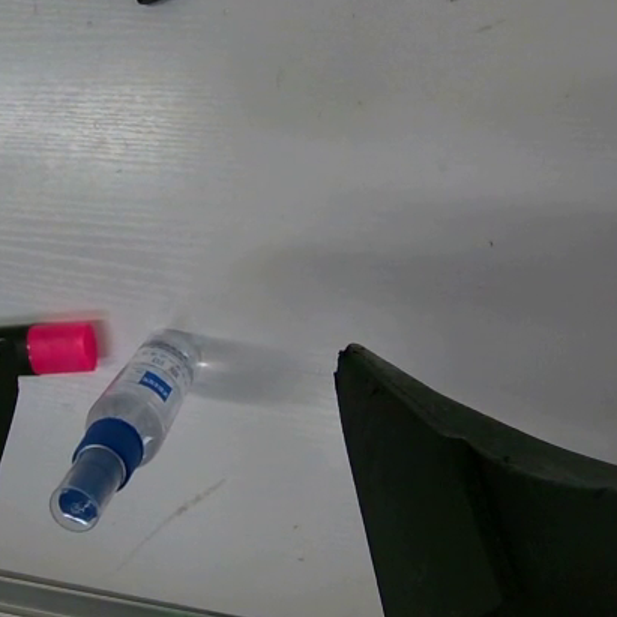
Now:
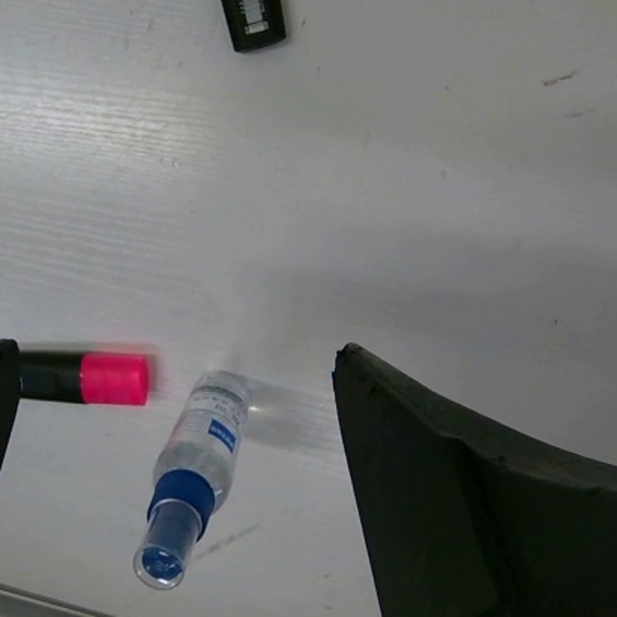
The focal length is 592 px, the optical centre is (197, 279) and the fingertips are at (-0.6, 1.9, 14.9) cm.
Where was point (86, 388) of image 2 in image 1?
[34, 359]
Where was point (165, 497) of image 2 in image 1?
[90, 443]
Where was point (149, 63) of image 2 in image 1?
[59, 26]
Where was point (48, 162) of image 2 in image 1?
out of view
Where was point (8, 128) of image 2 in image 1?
out of view
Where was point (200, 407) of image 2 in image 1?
[137, 361]
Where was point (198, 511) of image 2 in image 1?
[122, 457]
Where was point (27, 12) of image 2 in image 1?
out of view
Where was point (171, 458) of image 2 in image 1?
[102, 409]
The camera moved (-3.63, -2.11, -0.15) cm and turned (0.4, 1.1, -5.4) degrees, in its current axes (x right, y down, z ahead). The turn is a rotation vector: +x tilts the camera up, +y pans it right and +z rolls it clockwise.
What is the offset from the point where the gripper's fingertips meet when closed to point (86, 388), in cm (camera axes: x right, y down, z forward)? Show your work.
Same point in image 1: (34, 359)
Lens distortion: small
Corrected for the turn = (34, 359) rotated by (-0.4, -1.1, 5.4) degrees = (15, 347)
Shift in x = 15 - 86 = -71 px
Pixels from centre = 15 - 197 = -182 px
Depth = (focal length * move right - pixels from centre * move ahead) / shift = (592 * (-3.63) - (-182) * (-0.15)) / (-71) = (-2148.96 - 27.3) / (-71) = -2176.26 / (-71) = 30.7 cm
Right of the camera = (x - centre x) * depth / focal length = (86 - 197) * 30.7 / 592 = -5.8 cm
Down from the camera = (y - centre y) * depth / focal length = (388 - 279) * 30.7 / 592 = 5.7 cm
From the fingertips = (right, down, depth) - fingertips = (-5.8, 5.7, 30.7) - (-0.6, 1.9, 14.9) = (-5.2, 3.8, 15.8) cm
Is that point where the fingertips would close? no
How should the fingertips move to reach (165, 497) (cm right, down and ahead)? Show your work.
Same point in image 1: (90, 443)
Lens distortion: small
Corrected for the turn = (90, 443) rotated by (-0.4, -1.1, 5.4) degrees = (63, 437)
Shift in x = 63 - 165 = -102 px
Pixels from centre = 63 - 197 = -134 px
Depth = (focal length * move right - pixels from centre * move ahead) / shift = (592 * (-3.63) - (-134) * (-0.15)) / (-102) = (-2148.96 - 20.1) / (-102) = -2169.06 / (-102) = 21.3 cm
Right of the camera = (x - centre x) * depth / focal length = (165 - 197) * 21.3 / 592 = -1.2 cm
Down from the camera = (y - centre y) * depth / focal length = (497 - 279) * 21.3 / 592 = 7.8 cm
From the fingertips = (right, down, depth) - fingertips = (-1.2, 7.8, 21.3) - (-0.6, 1.9, 14.9) = (-0.6, 5.9, 6.4) cm
Is that point where the fingertips would close? no
